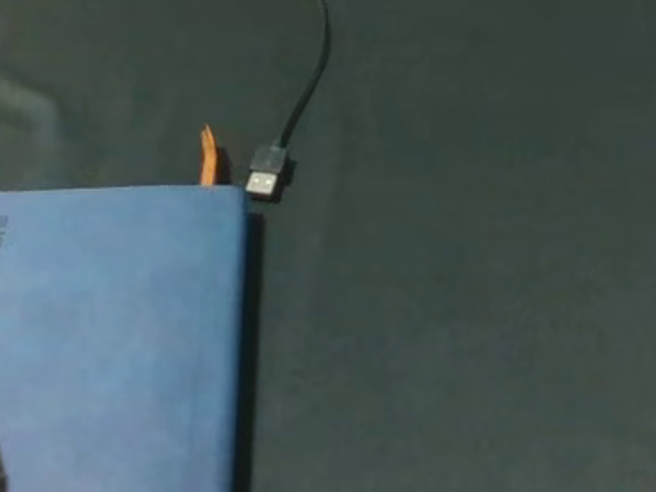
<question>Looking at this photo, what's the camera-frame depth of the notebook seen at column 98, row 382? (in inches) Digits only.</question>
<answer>15.3</answer>
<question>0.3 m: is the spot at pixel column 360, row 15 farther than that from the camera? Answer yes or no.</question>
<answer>Yes.</answer>
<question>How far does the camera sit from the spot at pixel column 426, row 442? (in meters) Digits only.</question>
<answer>0.387</answer>
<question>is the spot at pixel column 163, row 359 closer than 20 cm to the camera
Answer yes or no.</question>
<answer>No.</answer>
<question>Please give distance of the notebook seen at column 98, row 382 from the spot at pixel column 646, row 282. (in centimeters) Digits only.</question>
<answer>21.8</answer>
